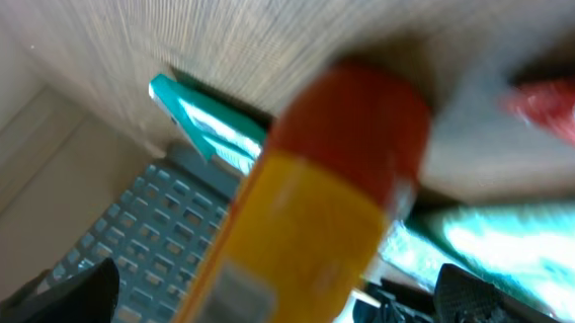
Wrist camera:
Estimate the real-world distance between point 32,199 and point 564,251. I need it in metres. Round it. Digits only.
0.91
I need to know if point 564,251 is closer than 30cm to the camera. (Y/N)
Y
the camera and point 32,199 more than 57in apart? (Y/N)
N
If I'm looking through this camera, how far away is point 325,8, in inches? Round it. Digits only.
5
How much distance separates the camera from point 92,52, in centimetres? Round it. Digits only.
30
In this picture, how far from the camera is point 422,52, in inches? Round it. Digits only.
4
